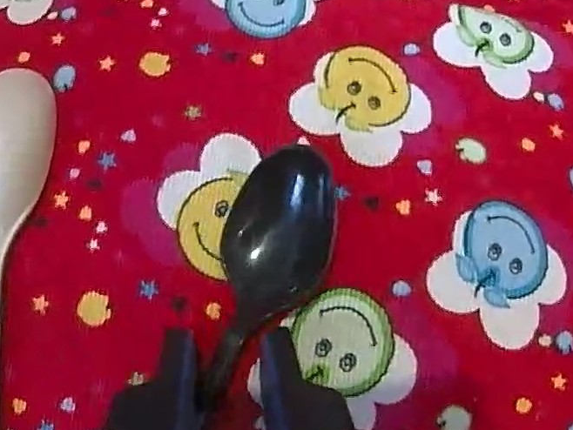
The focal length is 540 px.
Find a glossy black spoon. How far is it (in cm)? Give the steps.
Location: (277, 236)
Edge pixels: (226, 272), (317, 286)
Apparent span = √((317 - 226)² + (286 - 272)²) = 92 px
Actual span ≈ 2.1 cm
Distance = focal length · actual span / apparent span = 540 · 2.1 / 92 = 12.3 cm
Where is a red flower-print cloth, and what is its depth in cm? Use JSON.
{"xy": [538, 295], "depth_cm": 12.2}
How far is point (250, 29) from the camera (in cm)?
15.7
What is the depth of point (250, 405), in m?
0.12
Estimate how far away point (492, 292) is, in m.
0.12
